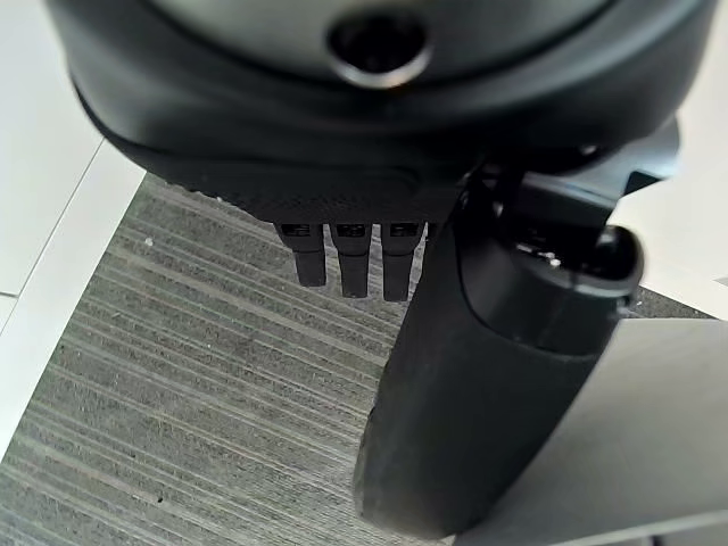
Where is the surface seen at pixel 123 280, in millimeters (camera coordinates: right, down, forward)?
(-399, -8, 536)

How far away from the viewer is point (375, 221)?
0.09 meters

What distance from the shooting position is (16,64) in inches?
13.23

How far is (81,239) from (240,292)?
0.23 meters

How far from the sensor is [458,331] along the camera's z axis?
0.209ft

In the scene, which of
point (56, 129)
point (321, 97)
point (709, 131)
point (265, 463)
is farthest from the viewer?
point (265, 463)

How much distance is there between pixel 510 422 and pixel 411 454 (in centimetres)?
2.6

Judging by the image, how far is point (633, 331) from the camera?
4.17 inches

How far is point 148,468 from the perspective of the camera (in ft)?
1.62

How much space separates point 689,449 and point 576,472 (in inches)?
0.87

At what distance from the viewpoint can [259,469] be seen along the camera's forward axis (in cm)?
50.1

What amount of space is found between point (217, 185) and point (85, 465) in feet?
2.10

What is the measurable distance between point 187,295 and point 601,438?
0.58 meters

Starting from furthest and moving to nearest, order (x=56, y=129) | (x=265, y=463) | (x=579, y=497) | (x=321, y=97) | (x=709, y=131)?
(x=265, y=463) > (x=56, y=129) > (x=709, y=131) > (x=579, y=497) > (x=321, y=97)

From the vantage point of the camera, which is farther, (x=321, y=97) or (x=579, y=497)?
(x=579, y=497)

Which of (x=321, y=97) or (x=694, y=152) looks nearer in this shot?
(x=321, y=97)

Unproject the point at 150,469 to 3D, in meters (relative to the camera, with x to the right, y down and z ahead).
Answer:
(-0.330, 0.263, 0.495)

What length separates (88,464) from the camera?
49.2 centimetres

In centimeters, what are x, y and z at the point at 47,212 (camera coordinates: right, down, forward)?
(-41.7, -9.2, 42.8)

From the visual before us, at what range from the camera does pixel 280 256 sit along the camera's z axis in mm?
550

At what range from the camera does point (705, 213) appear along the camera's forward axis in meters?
0.33

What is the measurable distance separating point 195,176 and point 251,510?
0.57m

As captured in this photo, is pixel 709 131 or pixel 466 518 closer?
pixel 466 518
